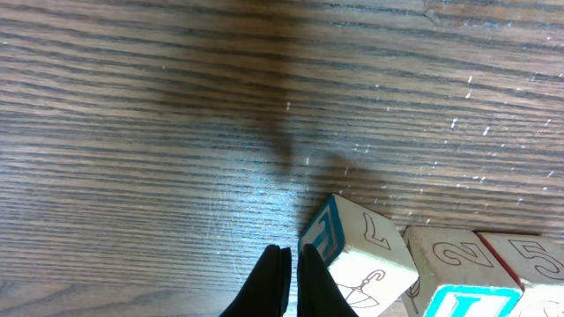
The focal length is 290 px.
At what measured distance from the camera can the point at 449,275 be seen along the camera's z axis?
10.1 cm

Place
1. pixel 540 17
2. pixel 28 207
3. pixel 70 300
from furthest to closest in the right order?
pixel 70 300 > pixel 28 207 > pixel 540 17

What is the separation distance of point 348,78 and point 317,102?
0.013 meters

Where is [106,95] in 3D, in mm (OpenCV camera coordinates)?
(-61, -22, 98)

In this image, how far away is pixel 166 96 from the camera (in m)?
0.098

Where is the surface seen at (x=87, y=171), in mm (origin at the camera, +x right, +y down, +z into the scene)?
(-77, 5, 112)

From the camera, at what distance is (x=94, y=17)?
87 millimetres

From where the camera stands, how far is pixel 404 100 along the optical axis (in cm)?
9.8

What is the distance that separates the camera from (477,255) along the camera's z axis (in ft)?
0.363

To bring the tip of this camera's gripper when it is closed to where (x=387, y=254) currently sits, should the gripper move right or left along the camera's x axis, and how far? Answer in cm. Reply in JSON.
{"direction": "right", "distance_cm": 3.7}

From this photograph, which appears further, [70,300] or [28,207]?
[70,300]

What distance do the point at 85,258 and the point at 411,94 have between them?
0.159m

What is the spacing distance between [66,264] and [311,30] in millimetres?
153

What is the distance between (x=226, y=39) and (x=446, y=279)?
110mm

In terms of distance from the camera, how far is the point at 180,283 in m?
0.143

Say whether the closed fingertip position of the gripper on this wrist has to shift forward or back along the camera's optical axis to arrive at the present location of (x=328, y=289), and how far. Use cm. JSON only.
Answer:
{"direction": "back", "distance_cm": 3.0}

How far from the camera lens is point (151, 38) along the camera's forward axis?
89 millimetres

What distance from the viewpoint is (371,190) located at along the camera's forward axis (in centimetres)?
11.5

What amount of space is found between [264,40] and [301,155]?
42 millimetres

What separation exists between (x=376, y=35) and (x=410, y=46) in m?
0.011

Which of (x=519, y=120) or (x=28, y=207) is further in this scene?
(x=28, y=207)

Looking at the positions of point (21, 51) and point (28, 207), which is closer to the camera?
point (21, 51)

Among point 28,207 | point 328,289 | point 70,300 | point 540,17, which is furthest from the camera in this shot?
point 70,300

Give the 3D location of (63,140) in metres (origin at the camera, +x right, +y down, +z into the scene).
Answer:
(-0.082, -0.007, 0.106)

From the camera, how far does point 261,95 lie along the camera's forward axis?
9.8 centimetres

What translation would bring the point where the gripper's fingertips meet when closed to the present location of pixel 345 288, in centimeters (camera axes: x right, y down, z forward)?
(2.3, 1.2, 0.5)

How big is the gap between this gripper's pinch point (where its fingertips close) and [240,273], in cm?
5.3
